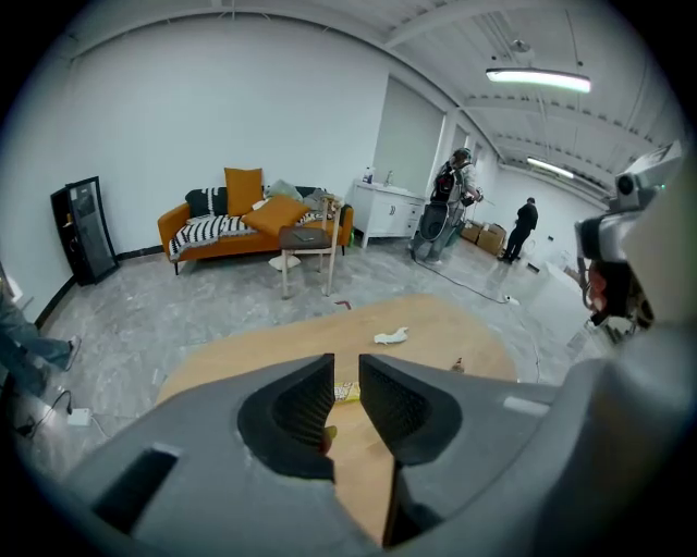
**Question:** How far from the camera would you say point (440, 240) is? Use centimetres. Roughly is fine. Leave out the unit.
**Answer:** 192

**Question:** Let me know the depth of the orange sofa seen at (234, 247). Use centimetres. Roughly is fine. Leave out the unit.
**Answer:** 118

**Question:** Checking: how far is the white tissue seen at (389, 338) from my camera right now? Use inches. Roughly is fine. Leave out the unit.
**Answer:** 16

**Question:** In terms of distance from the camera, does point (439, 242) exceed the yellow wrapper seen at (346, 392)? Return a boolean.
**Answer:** True

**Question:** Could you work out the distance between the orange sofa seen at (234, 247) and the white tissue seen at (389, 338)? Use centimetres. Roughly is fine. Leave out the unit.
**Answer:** 134

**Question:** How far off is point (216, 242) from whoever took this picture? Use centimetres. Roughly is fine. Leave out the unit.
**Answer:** 108

